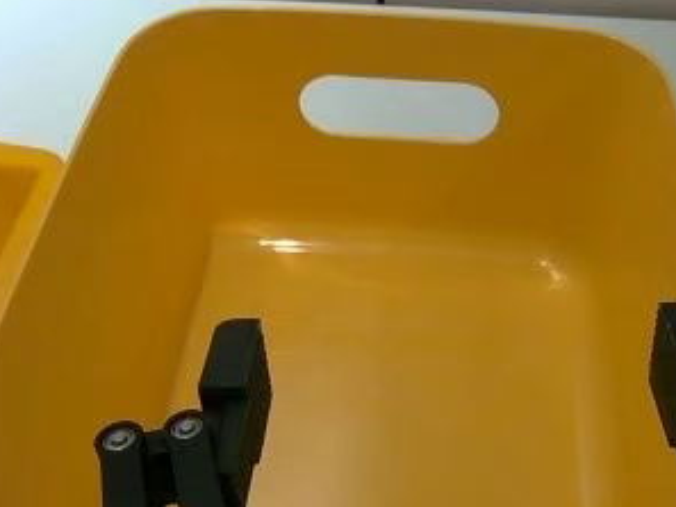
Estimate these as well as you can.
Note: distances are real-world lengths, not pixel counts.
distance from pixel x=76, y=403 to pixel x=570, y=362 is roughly one hundred ninety-four millimetres
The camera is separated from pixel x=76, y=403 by two hundred ninety-five millimetres.
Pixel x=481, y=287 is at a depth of three hundred ninety-three millimetres.
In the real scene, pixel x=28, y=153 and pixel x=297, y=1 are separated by two hundred twenty-one millimetres, point to point.
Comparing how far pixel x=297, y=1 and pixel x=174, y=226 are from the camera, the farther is pixel x=297, y=1.
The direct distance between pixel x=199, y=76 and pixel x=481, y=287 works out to one hundred forty-nine millimetres.
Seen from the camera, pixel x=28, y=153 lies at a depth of three hundred fifty-three millimetres.
